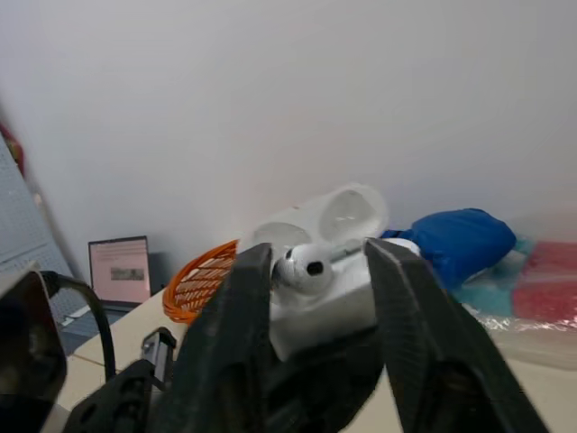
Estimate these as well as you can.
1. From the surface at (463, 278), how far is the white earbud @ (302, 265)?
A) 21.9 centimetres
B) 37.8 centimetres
B
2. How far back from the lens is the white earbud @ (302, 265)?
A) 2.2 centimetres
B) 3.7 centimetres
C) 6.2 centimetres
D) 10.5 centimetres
D
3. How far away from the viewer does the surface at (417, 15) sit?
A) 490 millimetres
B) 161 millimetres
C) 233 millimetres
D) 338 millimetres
A
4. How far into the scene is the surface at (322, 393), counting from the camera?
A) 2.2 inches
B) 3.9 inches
B
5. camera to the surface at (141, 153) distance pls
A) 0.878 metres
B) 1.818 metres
A
